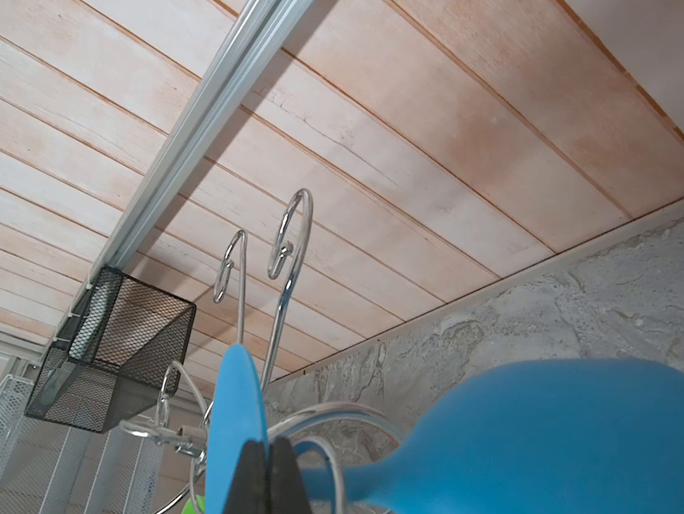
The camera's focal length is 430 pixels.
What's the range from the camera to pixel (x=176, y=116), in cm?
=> About 37.2 centimeters from the camera.
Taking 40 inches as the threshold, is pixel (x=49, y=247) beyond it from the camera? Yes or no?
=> no
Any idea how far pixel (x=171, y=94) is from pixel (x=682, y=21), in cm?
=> It's about 37.7 centimeters.
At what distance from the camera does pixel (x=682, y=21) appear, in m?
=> Depth: 0.317 meters.
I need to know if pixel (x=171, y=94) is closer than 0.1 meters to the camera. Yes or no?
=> no
